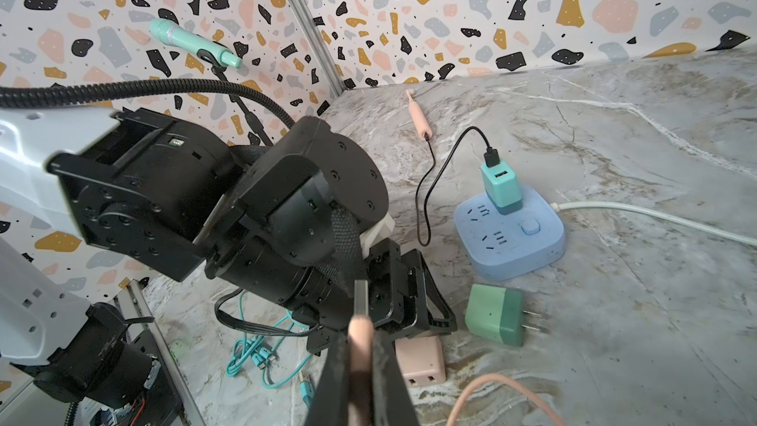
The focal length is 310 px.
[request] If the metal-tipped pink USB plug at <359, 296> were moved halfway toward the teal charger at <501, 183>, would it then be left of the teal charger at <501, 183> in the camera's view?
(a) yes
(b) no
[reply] a
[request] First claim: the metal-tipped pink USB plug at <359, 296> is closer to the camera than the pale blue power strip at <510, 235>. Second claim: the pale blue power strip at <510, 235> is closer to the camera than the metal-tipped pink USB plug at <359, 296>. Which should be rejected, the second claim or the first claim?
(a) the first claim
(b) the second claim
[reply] b
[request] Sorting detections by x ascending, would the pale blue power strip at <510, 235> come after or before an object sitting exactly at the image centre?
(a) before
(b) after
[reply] b
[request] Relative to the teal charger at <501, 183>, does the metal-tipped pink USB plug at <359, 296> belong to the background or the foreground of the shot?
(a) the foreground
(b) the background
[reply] a
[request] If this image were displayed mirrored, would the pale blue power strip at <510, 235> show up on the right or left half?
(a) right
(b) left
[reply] b
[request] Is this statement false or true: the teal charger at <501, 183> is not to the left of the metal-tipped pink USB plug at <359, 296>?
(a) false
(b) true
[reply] b
